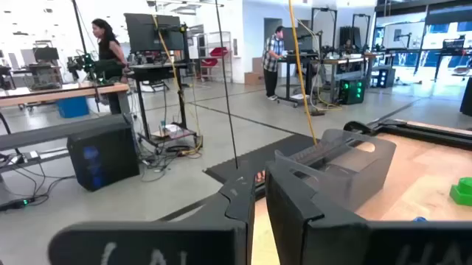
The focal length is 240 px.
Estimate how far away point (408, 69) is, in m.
4.826
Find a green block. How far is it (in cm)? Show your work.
Location: (456, 195)
Edges: (460, 179), (460, 204)
Span in pixels = 204 - 179 = 25 px
Physical span ≈ 3.9 cm
Distance from the camera = focal length * physical span / span in pixels = 240 * 3.9 / 25 = 37.4 cm
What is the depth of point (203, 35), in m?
5.152
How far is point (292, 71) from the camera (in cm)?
504.1
